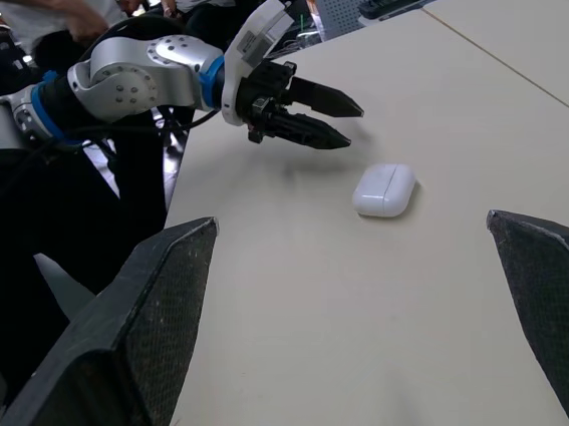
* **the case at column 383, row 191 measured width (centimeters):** 4.6
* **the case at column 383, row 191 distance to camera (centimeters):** 30.9
